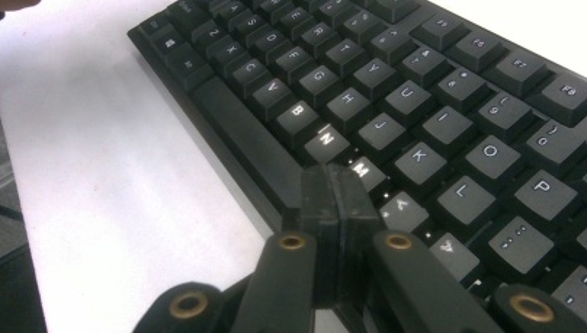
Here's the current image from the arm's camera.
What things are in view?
A black keyboard, a white surface and the dark gripper's jaws are in view.

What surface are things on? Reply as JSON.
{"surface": "white, flat surface"}

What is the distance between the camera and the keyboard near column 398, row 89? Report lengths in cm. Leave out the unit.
12.7

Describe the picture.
A dark gripper with brass-coloured fittings is held over a black computer keyboard with white lettering, which lies on a white surface.

